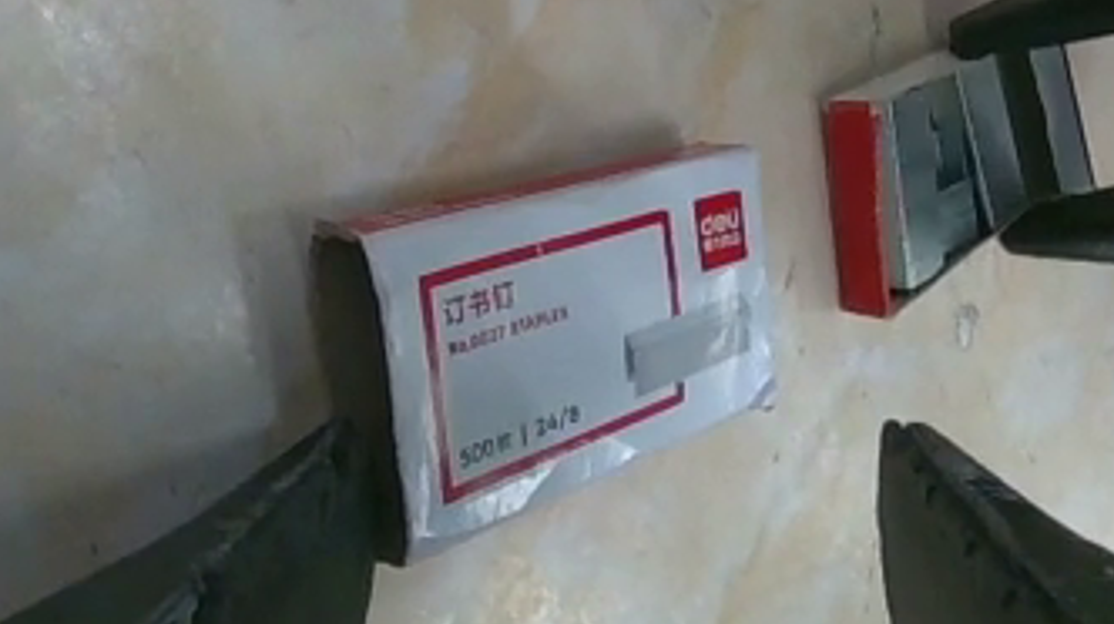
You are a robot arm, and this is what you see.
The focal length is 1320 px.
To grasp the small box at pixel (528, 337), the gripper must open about 3.7 centimetres.
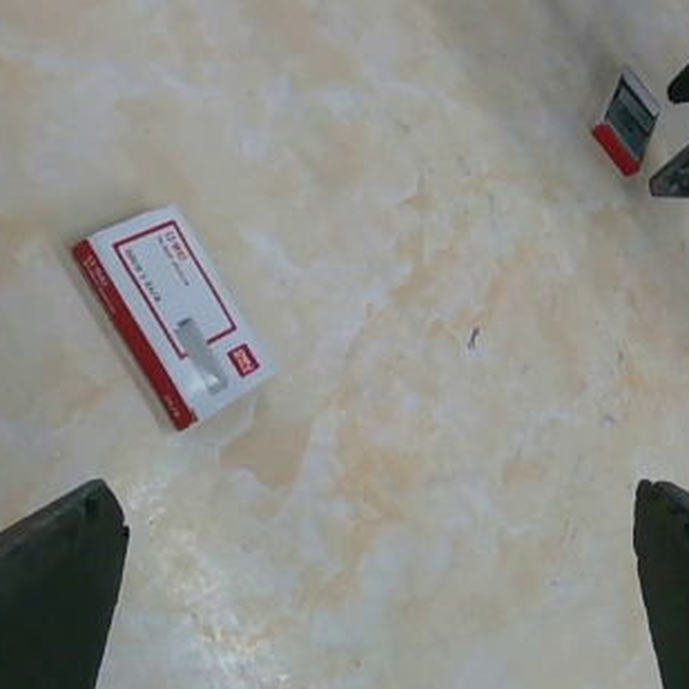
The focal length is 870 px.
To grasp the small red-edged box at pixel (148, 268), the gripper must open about 3.9 centimetres.
